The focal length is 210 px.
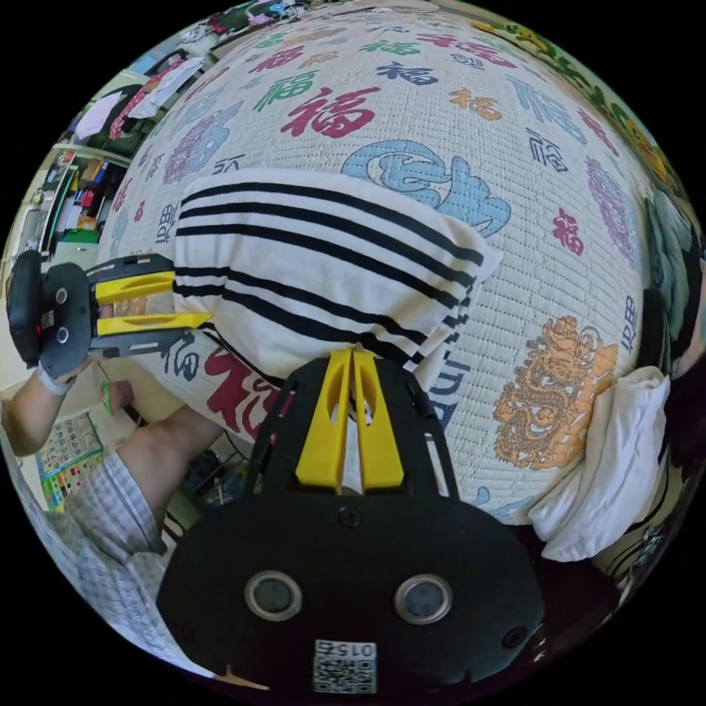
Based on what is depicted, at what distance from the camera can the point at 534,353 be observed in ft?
0.39

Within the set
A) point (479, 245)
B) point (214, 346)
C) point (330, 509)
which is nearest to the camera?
point (330, 509)

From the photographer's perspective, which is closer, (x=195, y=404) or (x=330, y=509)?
(x=330, y=509)

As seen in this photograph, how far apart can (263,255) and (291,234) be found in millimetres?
22

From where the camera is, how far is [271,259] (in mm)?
113

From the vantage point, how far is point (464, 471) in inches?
5.55

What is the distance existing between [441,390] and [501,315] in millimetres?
67

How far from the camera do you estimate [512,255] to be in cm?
10.8

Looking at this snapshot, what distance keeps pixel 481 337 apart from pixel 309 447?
4.93 inches

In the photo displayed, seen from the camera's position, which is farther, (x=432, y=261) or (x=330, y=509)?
(x=432, y=261)

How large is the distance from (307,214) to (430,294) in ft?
0.28

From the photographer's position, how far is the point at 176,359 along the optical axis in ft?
0.59

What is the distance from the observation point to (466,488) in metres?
0.14

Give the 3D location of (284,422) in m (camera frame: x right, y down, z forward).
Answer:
(-0.027, 0.026, 0.076)

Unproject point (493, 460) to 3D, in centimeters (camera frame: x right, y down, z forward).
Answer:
(11.4, 8.5, 13.5)

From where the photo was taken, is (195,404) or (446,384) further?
(195,404)

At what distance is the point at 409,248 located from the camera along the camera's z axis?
4.02 inches

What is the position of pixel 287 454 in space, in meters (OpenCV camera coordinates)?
(-0.023, 0.034, 0.065)

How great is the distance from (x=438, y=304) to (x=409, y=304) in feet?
0.05

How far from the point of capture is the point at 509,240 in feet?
0.35

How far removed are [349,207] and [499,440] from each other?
7.62 inches

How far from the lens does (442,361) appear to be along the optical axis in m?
0.13

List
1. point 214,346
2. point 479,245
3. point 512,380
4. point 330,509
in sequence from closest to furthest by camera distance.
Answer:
point 330,509, point 479,245, point 512,380, point 214,346
